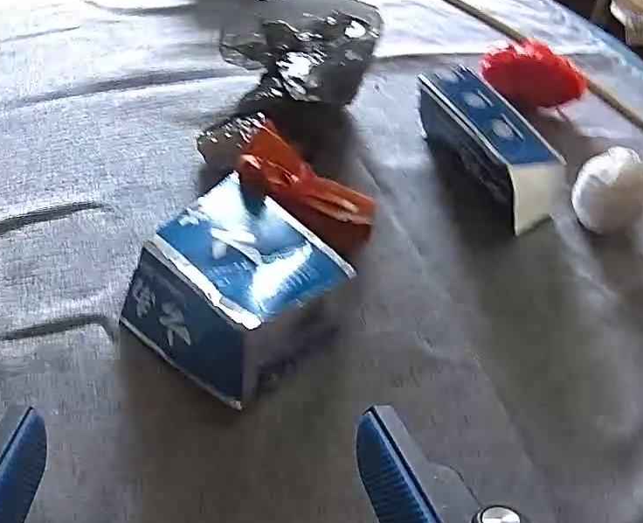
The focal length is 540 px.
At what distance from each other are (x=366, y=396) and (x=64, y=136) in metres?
0.227

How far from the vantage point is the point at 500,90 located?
370 mm

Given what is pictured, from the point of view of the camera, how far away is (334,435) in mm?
201

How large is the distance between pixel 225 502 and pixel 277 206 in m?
0.119

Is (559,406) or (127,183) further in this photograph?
(127,183)

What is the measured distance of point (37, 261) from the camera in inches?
8.95

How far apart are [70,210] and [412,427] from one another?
0.636 feet

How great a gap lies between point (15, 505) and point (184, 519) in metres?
0.099

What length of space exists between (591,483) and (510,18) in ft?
1.526

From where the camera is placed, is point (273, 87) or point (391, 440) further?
point (273, 87)

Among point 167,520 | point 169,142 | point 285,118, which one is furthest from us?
point 169,142

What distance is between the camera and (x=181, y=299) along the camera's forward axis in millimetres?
191

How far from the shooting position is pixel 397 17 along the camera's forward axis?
1.478ft

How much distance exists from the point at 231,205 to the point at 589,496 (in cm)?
20.0

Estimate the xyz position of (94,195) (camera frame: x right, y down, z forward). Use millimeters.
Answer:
(-117, -35, 260)

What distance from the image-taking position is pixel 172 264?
0.192 m

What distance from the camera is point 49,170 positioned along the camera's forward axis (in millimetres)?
268

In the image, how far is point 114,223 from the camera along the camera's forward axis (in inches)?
9.83

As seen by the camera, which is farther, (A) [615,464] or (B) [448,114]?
(B) [448,114]

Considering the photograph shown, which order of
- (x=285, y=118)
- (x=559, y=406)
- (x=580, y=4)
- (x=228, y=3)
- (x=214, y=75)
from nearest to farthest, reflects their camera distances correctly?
1. (x=559, y=406)
2. (x=285, y=118)
3. (x=214, y=75)
4. (x=228, y=3)
5. (x=580, y=4)

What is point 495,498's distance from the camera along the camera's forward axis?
0.193 metres

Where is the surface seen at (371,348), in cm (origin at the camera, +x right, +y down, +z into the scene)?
(2.2, 3.7, 22.9)

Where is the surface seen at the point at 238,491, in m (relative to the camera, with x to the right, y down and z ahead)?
(-0.027, 0.083, 0.180)
